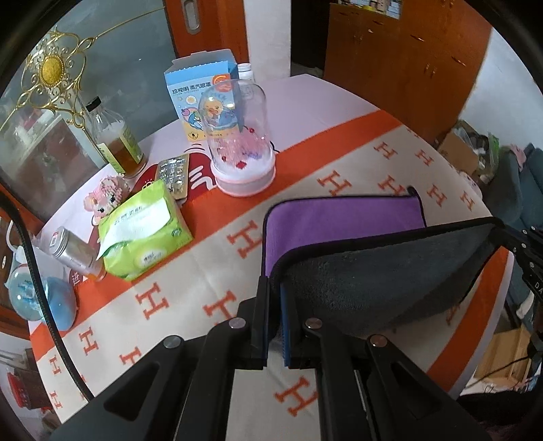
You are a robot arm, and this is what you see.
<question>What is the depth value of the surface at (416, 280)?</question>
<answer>Approx. 13.2 centimetres</answer>
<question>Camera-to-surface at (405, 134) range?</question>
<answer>Approx. 42.0 centimetres</answer>
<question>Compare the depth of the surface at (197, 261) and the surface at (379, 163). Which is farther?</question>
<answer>The surface at (379, 163)</answer>
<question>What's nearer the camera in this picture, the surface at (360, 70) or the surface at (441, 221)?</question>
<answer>The surface at (441, 221)</answer>
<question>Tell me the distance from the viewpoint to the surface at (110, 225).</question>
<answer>Approx. 23.9 centimetres</answer>
